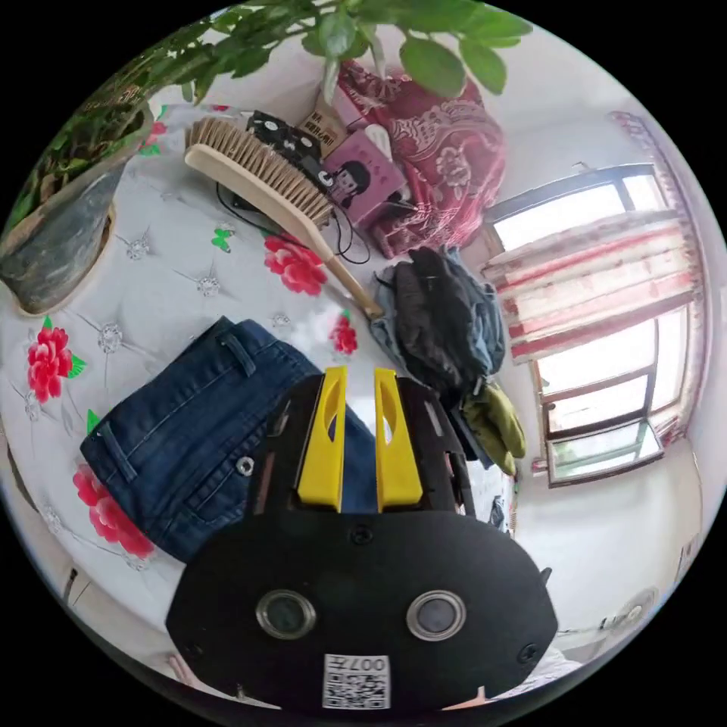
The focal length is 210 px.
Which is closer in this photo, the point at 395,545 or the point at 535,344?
the point at 395,545

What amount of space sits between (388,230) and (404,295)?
25.7cm

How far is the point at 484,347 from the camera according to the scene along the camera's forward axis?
0.524 m

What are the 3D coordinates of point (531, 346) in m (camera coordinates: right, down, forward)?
(1.318, -0.181, 1.393)

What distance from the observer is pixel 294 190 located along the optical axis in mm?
293

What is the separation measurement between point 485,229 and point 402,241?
1155 mm

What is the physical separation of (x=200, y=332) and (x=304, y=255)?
257mm

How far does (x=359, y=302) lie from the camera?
446 millimetres

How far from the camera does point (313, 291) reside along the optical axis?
1.235 ft

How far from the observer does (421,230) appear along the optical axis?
608 millimetres

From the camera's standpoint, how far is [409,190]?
1.495 feet

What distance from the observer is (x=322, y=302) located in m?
0.389

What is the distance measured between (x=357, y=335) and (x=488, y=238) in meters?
1.524

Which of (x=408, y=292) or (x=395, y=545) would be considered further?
(x=408, y=292)

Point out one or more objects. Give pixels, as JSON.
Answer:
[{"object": "red patterned cloth", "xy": [432, 144]}, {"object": "long bristle brush", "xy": [265, 178]}, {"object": "potted plant", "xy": [53, 242]}, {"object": "white flowered bed cover", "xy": [151, 295]}]

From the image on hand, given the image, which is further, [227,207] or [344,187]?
[344,187]

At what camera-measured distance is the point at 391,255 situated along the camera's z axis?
25.84 inches

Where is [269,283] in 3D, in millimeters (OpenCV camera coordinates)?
(-156, -138, 308)
